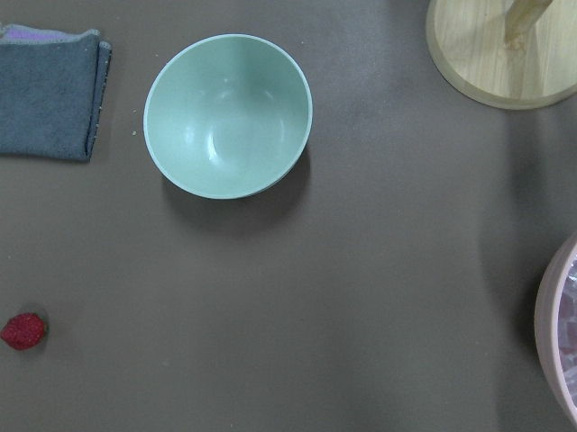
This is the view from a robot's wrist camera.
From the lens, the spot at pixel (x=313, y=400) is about 34.0 cm away.
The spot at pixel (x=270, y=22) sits 39.3 cm from the camera.
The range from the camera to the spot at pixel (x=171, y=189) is 38.2 cm.
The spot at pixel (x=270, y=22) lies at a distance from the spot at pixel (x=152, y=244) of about 23.5 cm.
